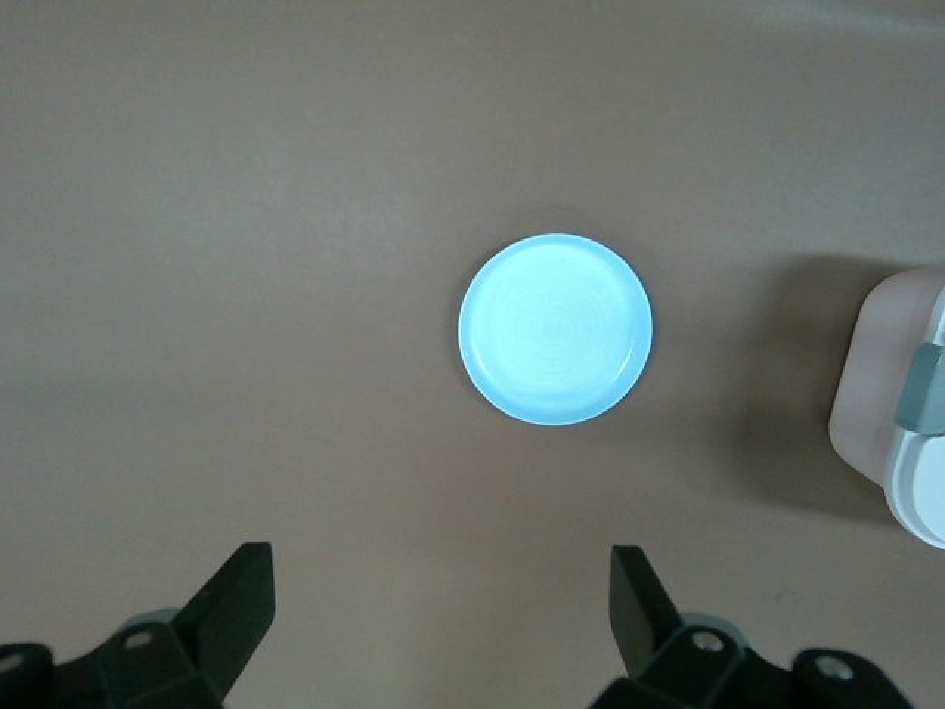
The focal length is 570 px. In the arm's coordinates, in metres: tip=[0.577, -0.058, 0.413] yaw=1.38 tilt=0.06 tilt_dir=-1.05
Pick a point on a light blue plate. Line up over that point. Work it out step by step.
Light blue plate: at (555, 316)
Where the gripper would land: (485, 371)
Offset right in the picture ≈ 0.070 m
Offset up in the picture ≈ 0.053 m
Picture right, in the arm's axes = (cos(yaw), sin(yaw)) = (cos(1.38), sin(1.38)) = (0.190, 0.982)
Picture up, in the arm's axes = (-sin(yaw), cos(yaw)) = (-0.982, 0.190)
Move = offset right × picture right + offset up × picture up = 0.070 × (0.190, 0.982) + 0.053 × (-0.982, 0.190) = (-0.039, 0.079) m
Goal = tip + move = (0.577, -0.058) + (-0.039, 0.079) = (0.538, 0.021) m
Distance to move = √((-0.039)² + 0.079²) = 0.088 m
Lined up before the move (within 0.02 m)? 0.088 ≥ 0.02, so no
